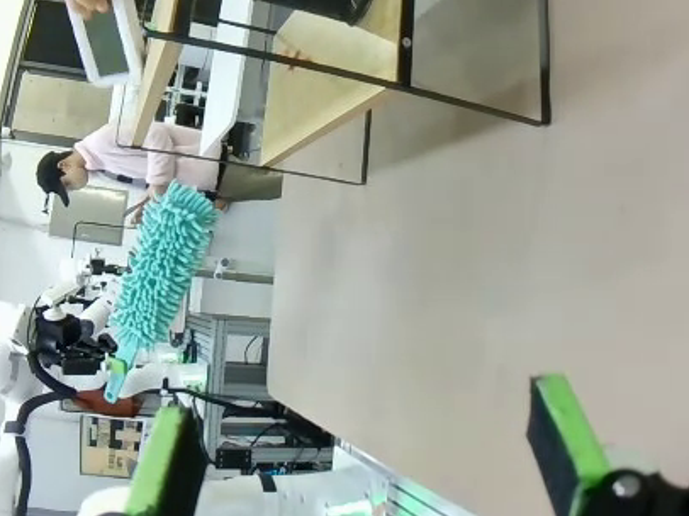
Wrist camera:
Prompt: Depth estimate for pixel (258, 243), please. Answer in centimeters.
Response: Roughly 351.0 cm.

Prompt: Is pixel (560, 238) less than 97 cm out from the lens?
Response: yep

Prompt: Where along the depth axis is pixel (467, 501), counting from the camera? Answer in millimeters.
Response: 587 mm from the camera.

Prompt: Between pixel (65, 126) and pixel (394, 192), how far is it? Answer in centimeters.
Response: They're about 574.6 cm apart.

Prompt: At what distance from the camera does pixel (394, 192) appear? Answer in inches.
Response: Approximately 31.7 in.

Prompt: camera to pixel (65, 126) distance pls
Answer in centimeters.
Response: It's 562.8 cm away.

